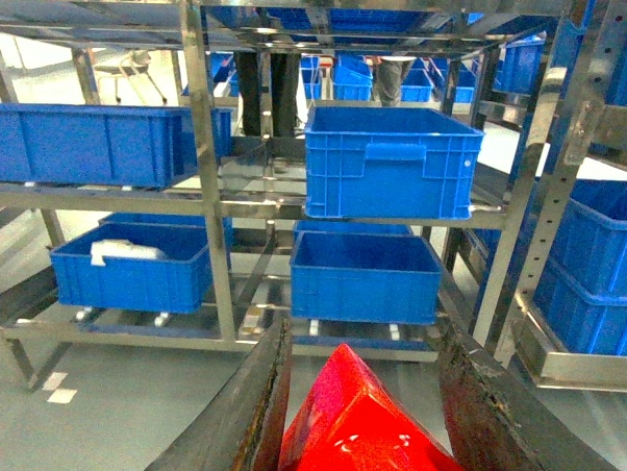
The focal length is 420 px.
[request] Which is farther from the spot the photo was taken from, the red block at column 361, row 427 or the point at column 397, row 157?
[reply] Looks like the point at column 397, row 157.
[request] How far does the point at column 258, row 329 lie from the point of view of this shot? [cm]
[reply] Maybe 136.3cm.
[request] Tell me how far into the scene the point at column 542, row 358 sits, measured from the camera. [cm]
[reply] The point at column 542, row 358 sits about 97.7cm away.
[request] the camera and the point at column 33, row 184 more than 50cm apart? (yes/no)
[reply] yes
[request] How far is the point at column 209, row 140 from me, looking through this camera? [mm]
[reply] 845mm.
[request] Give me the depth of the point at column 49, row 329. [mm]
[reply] Close to 1159mm.
